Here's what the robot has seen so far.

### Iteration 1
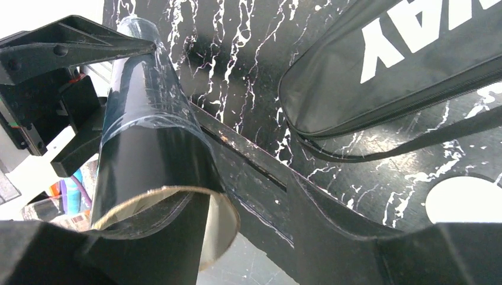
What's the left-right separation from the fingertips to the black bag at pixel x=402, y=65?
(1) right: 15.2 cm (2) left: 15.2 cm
1
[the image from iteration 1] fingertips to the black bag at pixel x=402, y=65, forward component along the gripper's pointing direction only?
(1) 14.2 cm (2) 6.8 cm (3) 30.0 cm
1

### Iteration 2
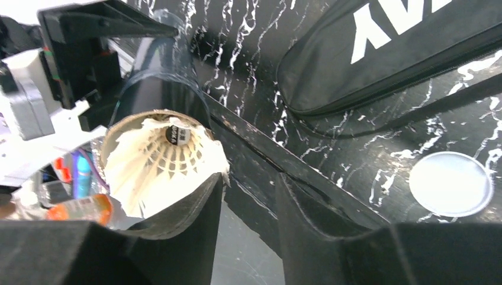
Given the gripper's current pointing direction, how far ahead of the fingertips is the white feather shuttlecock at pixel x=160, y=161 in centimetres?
1.3 cm
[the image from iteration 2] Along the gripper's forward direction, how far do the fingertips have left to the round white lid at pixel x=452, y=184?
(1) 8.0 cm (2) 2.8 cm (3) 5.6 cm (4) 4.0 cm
3
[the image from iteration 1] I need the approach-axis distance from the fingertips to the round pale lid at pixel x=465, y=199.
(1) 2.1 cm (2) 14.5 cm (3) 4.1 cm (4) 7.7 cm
3
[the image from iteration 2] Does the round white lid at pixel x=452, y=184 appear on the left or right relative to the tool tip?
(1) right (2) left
1
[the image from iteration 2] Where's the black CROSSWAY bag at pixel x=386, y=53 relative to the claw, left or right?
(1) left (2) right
2
